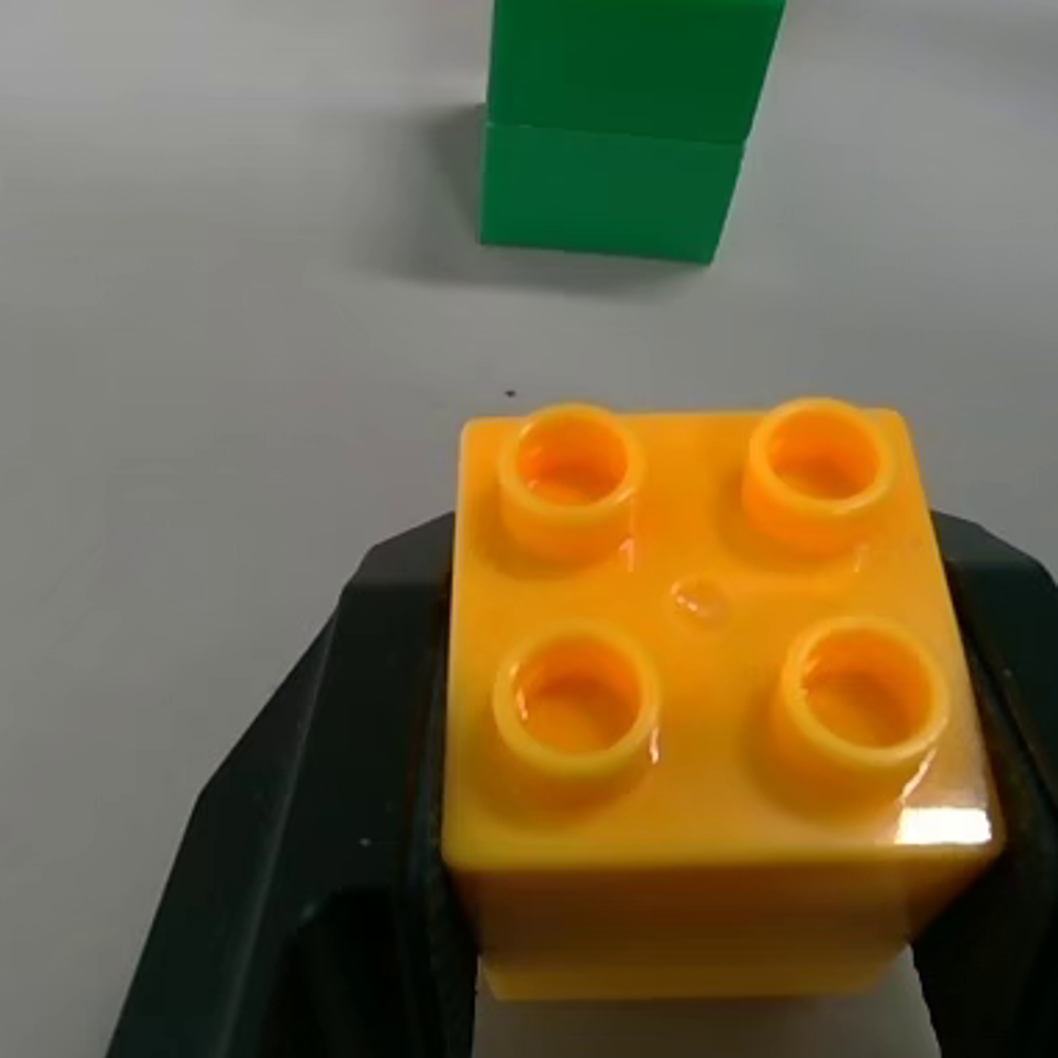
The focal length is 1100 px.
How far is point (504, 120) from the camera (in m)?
0.12
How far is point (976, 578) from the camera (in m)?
0.08
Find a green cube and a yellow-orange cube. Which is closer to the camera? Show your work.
Green cube: pixel (567, 190), depth ≈ 13.2 cm
Yellow-orange cube: pixel (720, 790), depth ≈ 6.4 cm
Depths: 6.4 < 13.2
Closer: yellow-orange cube
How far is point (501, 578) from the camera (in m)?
0.07
